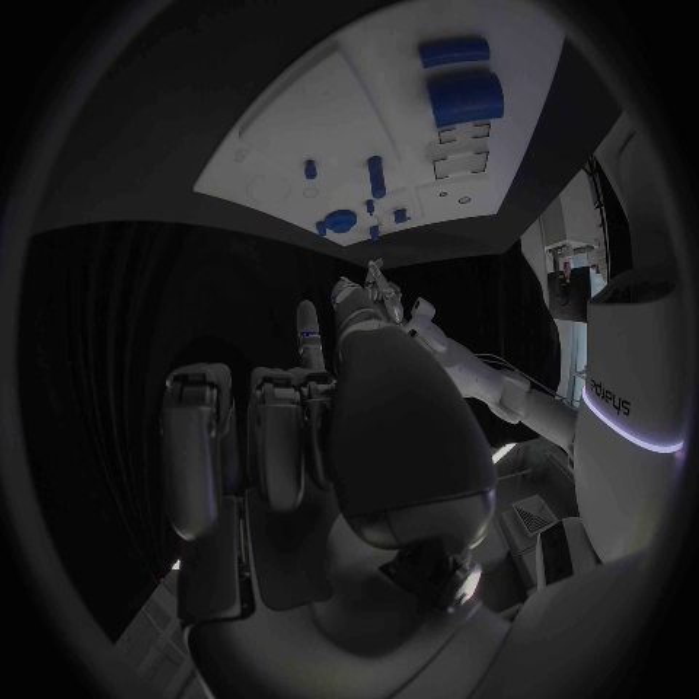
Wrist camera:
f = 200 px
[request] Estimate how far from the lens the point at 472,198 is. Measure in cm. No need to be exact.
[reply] approximately 28 centimeters
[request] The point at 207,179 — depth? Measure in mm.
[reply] approximately 174 millimeters
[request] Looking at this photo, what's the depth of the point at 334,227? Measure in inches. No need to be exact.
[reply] approximately 14 inches
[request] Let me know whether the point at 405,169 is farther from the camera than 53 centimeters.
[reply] no
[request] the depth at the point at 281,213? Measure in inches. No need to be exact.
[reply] approximately 12 inches
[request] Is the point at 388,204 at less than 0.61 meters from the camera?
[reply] yes
